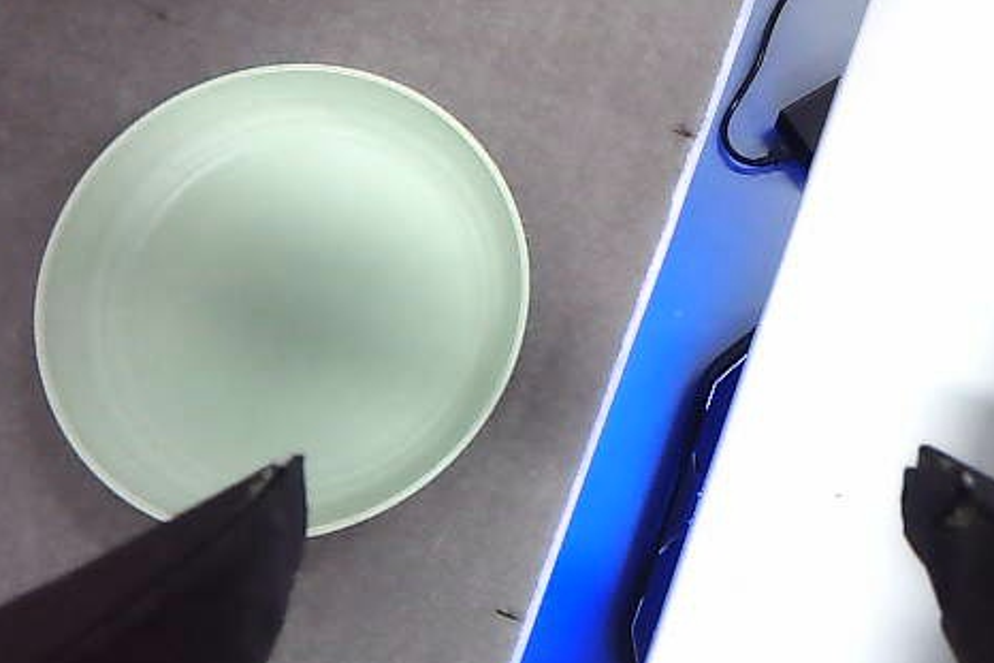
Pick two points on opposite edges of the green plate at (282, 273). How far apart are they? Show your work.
Actual size ≈ 19.9 cm
Edges: (42, 269), (523, 323)
Size in the image = √((523 − 42)² + (323 − 269)²) = 484 px
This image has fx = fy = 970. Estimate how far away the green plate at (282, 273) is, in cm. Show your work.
Depth = focal length × actual size / size in the image = 970 × 19.9 / 484 = 39.9 cm
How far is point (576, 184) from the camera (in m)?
0.436
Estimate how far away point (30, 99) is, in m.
0.450
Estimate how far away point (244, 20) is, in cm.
45.9
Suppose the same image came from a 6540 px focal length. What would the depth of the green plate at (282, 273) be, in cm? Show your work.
Depth = focal length × actual size / size in the image = 6540 × 19.9 / 484 = 268.9 cm
